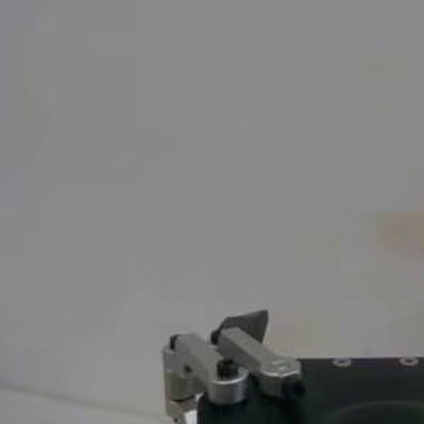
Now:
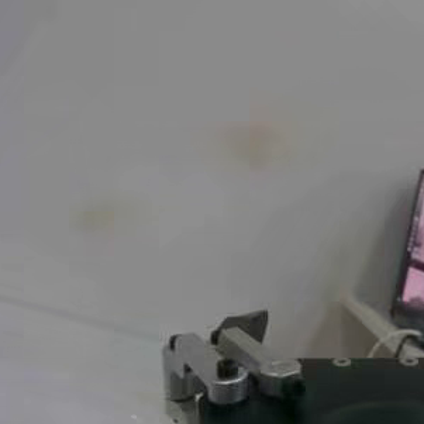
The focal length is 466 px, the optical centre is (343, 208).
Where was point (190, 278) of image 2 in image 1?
hidden
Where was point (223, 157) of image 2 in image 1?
[378, 252]
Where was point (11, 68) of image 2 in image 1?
[175, 207]
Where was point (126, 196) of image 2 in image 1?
[289, 311]
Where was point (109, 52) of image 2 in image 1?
[254, 173]
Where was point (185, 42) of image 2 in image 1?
[322, 145]
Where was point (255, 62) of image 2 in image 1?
[394, 147]
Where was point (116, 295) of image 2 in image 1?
hidden
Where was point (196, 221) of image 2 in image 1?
[362, 325]
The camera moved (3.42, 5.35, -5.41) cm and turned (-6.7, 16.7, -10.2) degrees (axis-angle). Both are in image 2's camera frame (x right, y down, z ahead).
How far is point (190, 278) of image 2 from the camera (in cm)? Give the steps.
In image 1: hidden, so can't triangulate
Depth ≈ 69.5 cm
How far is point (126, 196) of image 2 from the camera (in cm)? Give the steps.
In image 1: (289, 311)
Lens distortion: small
With the camera's turn undone = (289, 311) rotated by (6.7, -16.7, 10.2) degrees = (131, 237)
Shift in y = 237 - 196 = 41 px
Pixels from centre = 237 - 208 = 29 px
Depth = (focal length × move down - pixels from centre × move ahead) / shift = (466 × 5.35 - 29 × (-5.41)) / 41 = (2493.1 - (-156.89)) / 41 = 2649.99 / 41 = 64.6 cm
